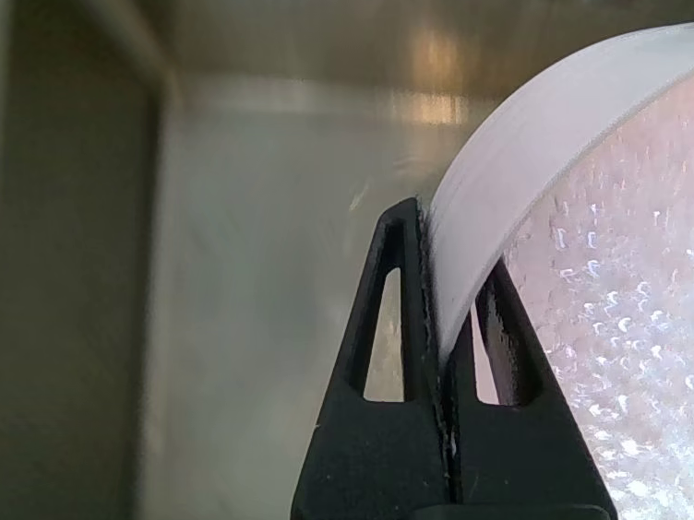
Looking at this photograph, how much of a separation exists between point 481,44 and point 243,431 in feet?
0.999

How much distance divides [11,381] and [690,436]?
244mm

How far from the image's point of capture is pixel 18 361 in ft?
0.809

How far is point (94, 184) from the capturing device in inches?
12.23

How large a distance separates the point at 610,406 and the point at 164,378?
319 millimetres

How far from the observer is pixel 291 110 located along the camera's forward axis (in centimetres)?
43.0

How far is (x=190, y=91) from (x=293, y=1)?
12.4 centimetres

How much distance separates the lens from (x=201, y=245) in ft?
1.393

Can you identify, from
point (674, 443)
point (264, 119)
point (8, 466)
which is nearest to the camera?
point (674, 443)

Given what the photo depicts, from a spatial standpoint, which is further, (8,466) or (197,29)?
(197,29)

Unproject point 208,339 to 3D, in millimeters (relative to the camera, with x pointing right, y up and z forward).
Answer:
(-97, -56, 424)

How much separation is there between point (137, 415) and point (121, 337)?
67 millimetres

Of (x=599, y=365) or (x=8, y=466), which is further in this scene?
(x=8, y=466)

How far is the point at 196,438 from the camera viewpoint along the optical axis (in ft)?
1.387

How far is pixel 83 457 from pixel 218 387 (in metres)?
0.126

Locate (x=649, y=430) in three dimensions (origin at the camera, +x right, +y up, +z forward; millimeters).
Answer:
(89, -50, 175)

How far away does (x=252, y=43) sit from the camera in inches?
14.74

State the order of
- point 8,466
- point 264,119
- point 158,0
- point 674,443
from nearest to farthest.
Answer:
point 674,443
point 8,466
point 158,0
point 264,119

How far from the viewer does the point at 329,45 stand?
375mm

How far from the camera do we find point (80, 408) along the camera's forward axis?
30.1cm

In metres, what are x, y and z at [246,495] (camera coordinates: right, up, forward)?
(-0.070, -0.166, 0.427)

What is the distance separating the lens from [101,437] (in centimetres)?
33.2
